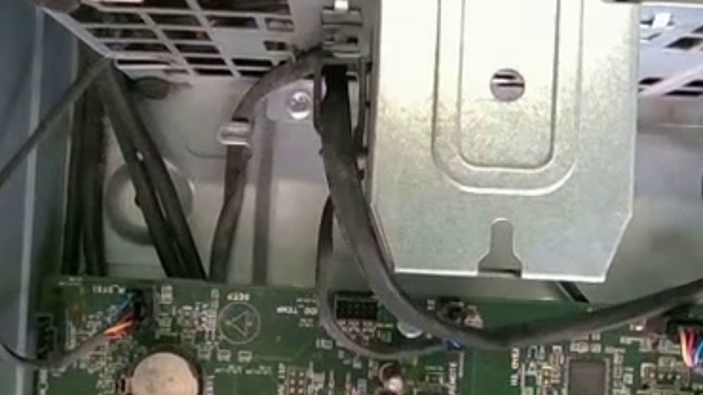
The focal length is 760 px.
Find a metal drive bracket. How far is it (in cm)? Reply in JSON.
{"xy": [504, 128], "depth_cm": 13.9}
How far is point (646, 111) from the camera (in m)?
0.233
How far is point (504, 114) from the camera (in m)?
0.139
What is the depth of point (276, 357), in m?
0.222
